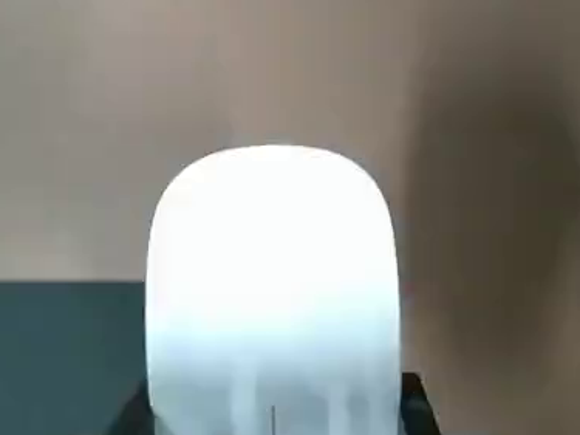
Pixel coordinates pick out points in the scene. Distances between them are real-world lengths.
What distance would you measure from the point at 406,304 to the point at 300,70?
9.8 cm

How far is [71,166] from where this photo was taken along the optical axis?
248 mm

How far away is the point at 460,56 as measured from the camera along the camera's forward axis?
0.218 meters

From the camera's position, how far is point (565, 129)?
214mm

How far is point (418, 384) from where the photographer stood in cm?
13.8

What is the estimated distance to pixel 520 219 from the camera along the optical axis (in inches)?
8.64

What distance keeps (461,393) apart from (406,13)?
146 millimetres

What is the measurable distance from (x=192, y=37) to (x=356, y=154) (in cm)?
7.9

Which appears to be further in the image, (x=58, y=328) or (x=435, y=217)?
(x=58, y=328)

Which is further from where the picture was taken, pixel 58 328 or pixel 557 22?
pixel 58 328

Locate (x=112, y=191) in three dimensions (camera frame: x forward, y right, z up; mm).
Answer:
(246, -72, 11)

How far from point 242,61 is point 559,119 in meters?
0.122

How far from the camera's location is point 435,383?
0.230m

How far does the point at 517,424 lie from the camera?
22.6 centimetres

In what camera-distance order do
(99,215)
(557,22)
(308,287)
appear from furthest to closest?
(99,215)
(557,22)
(308,287)

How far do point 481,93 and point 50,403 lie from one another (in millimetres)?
214

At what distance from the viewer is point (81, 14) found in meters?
0.242

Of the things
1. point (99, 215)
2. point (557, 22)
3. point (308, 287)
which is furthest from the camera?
point (99, 215)

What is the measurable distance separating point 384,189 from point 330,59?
54 millimetres

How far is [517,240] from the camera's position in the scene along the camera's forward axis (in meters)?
0.220

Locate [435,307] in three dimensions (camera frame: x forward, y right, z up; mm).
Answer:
(228, 56, -34)

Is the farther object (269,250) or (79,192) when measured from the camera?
(79,192)

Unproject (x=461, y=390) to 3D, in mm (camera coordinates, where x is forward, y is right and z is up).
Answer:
(229, 66, -66)
